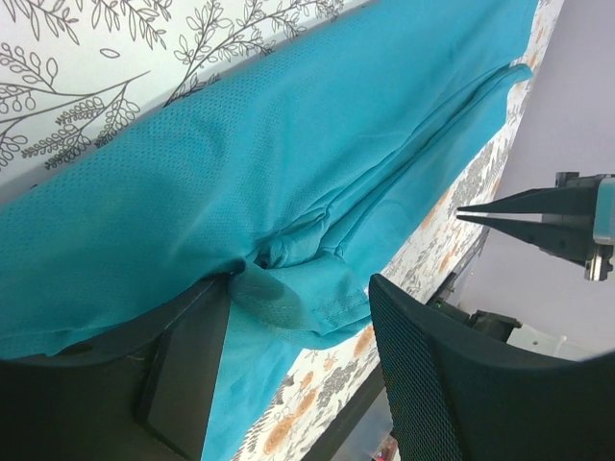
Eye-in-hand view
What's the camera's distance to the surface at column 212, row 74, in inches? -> 5.7 inches.
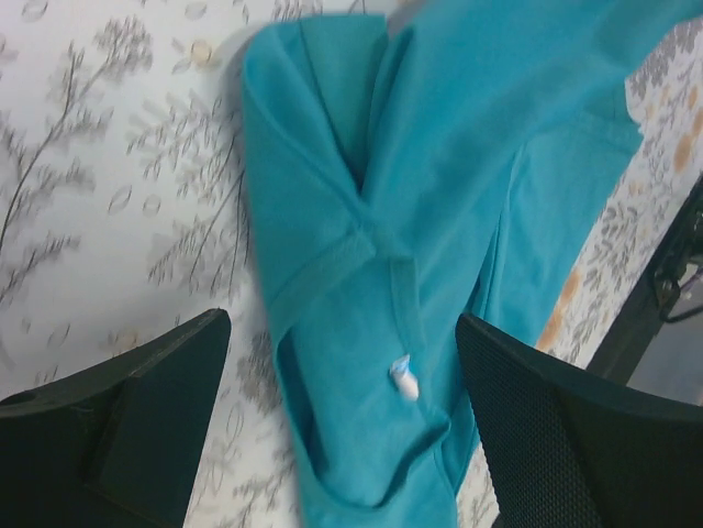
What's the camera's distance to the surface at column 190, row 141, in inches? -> 6.7 inches.
